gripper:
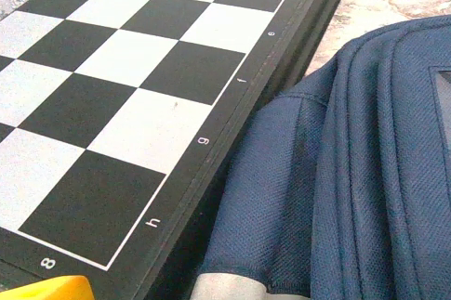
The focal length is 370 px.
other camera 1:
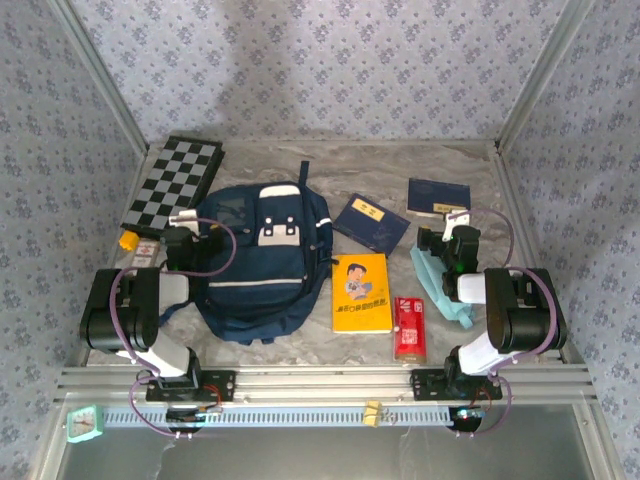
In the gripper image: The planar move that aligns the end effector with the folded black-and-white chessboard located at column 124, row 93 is 2.8 inches left and 1.0 inches up.
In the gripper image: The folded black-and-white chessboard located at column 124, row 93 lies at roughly 6.8 inches from the camera.
